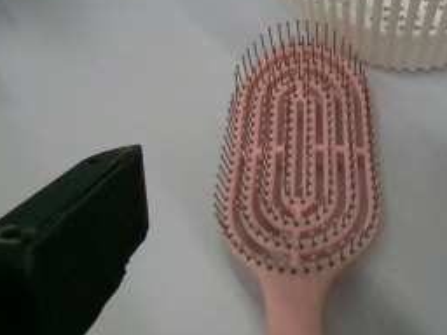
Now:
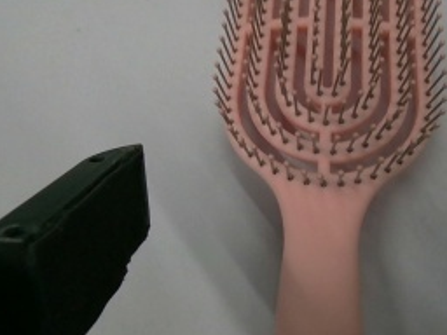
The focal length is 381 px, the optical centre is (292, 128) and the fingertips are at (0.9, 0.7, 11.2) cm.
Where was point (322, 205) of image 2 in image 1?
[294, 288]
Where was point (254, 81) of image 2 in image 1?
[244, 195]
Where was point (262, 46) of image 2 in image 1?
[250, 168]
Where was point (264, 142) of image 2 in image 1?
[251, 241]
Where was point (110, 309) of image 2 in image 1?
out of view
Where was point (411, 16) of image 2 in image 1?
[359, 140]
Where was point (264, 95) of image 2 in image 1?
[251, 205]
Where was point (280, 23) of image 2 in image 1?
[263, 151]
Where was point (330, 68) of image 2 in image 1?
[300, 182]
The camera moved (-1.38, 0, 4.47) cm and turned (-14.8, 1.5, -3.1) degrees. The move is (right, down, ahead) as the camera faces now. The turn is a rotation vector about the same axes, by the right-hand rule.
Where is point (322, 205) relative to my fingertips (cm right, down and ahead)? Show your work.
In image 1: (294, 288)
Lens distortion: small
Without the rotation = (294, 288) rotated by (14.8, -1.5, 3.1) degrees = (279, 181)
Shift in x = 279 - 322 = -43 px
Pixels from centre = 279 - 292 = -13 px
Depth = (focal length × move right - pixels from centre × move ahead) / shift = (381 × (-1.38) - (-13) × 4.47) / (-43) = (-525.78 - (-58.11)) / (-43) = -467.67 / (-43) = 10.9 cm
Right of the camera = (x - centre x) × depth / focal length = (322 - 292) × 10.9 / 381 = 0.9 cm
Down from the camera = (y - centre y) × depth / focal length = (205 - 128) × 10.9 / 381 = 2.2 cm
From the fingertips = (right, down, depth) - fingertips = (0.9, 2.2, 10.9) - (0.9, 0.7, 11.2) = (0.0, 1.5, -0.3) cm
Would the fingertips close on that exact spot? maybe
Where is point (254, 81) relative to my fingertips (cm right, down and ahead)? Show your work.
In image 1: (244, 195)
Lens distortion: small
Without the rotation = (244, 195) rotated by (14.8, -1.5, 3.1) degrees = (233, 93)
Shift in x = 233 - 254 = -21 px
Pixels from centre = 233 - 292 = -59 px
Depth = (focal length × move right - pixels from centre × move ahead) / shift = (381 × (-1.38) - (-59) × 4.47) / (-21) = (-525.78 - (-263.73)) / (-21) = -262.05 / (-21) = 12.5 cm
Right of the camera = (x - centre x) × depth / focal length = (254 - 292) × 12.5 / 381 = -1.2 cm
Down from the camera = (y - centre y) × depth / focal length = (81 - 128) × 12.5 / 381 = -1.5 cm
From the fingertips = (right, down, depth) - fingertips = (-1.2, -1.5, 12.5) - (0.9, 0.7, 11.2) = (-2.1, -2.2, 1.3) cm
Would the fingertips close on that exact spot? no
